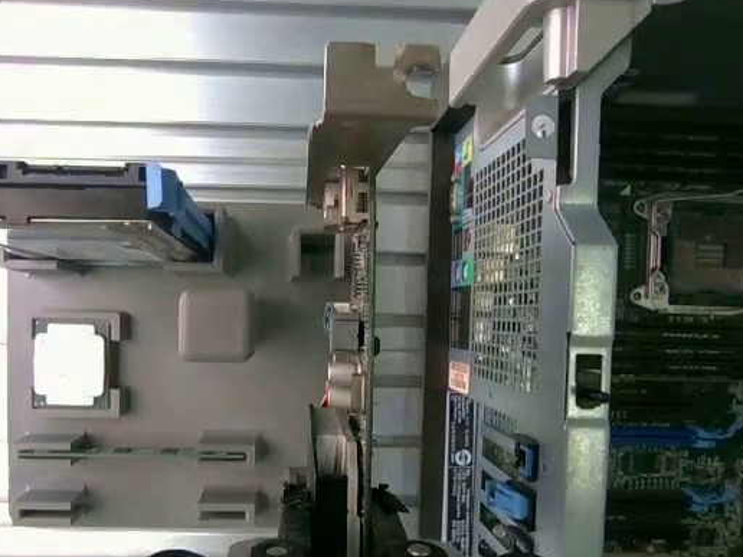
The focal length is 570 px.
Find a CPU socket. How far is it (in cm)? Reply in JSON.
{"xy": [710, 242], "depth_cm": 35.4}
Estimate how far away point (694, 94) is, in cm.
34.2
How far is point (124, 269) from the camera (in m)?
0.357
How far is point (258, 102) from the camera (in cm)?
36.4
